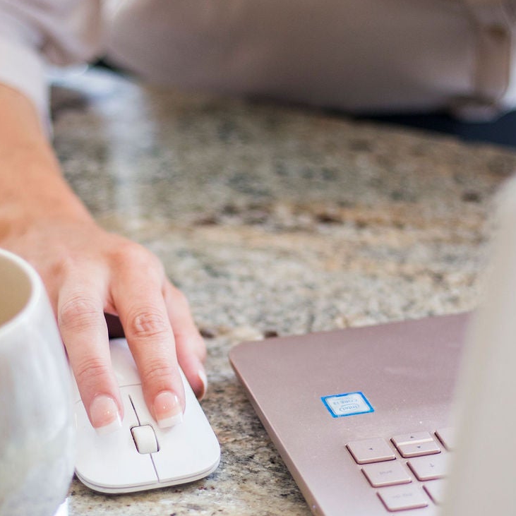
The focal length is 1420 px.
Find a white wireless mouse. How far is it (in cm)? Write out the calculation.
Position in the image: (143, 439)
Edges: (78, 420), (217, 461)
Size in pixels = sqrt((217 - 78)^2 + (461 - 420)^2) = 145 px
Actual size: about 6.0 cm
Distance = focal length * actual size / size in pixels = 1420 * 6.0 / 145 = 58.8 cm
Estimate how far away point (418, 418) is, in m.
0.589
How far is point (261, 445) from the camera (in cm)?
60.6
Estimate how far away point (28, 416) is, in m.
0.491
